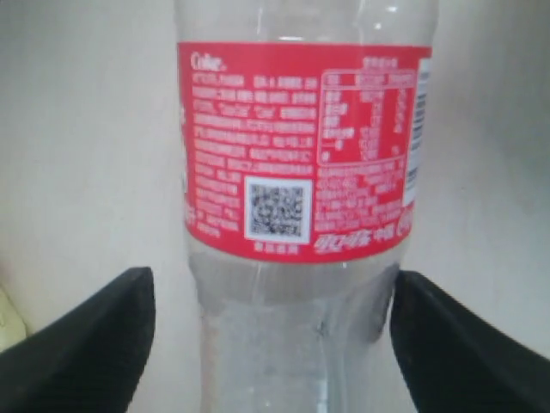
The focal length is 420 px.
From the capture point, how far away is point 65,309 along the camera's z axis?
185 millimetres

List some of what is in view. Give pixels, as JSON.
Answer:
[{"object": "QR code", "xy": [277, 209]}]

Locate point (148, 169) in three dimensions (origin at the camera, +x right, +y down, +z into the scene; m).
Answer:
(-0.047, -0.007, 0.159)

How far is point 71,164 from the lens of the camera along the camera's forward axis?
0.164 m

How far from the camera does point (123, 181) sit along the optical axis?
0.162 metres

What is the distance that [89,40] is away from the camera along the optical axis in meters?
0.148

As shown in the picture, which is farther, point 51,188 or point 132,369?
point 51,188

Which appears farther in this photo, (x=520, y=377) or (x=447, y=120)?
(x=447, y=120)

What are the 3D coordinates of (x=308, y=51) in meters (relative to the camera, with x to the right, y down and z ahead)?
(0.006, -0.025, 0.079)

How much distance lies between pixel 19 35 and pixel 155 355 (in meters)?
0.136

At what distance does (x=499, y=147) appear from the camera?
5.27 inches

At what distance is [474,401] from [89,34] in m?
0.152

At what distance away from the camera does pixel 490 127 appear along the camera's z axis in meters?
0.133

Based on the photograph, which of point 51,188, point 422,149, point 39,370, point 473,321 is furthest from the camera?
point 51,188

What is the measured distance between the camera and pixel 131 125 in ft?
0.507

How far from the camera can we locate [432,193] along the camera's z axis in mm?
142

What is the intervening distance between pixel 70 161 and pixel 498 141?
0.496 feet

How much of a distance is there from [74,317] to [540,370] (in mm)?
87
